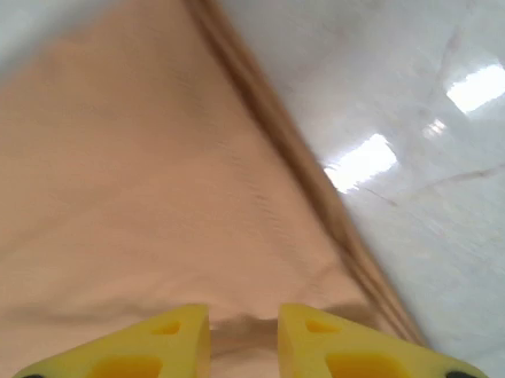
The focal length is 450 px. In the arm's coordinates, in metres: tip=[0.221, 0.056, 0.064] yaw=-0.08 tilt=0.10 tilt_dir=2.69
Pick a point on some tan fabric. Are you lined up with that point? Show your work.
Tan fabric: pixel (134, 178)
Going straight down, the gripper lands at: (258, 189)
Gap right in the image ≈ -0.041 m
Gap up in the image ≈ 0.003 m
Image right, in the arm's axes = (cos(yaw), sin(yaw)) = (cos(-0.08), sin(-0.08)) = (0.997, -0.080)
Image up, in the arm's axes = (-sin(yaw), cos(yaw)) = (0.080, 0.997)
Move = gap right · image right + gap up · image up = -0.041 · (0.997, -0.080) + 0.003 · (0.080, 0.997) = (-0.041, 0.006) m
Target = tip + move = (0.221, 0.056) + (-0.041, 0.006) = (0.180, 0.062) m
Length of the move = √((-0.041)² + 0.006²) = 0.041 m
Lined up (within 0.02 m)? 0.041 ≥ 0.02, so no
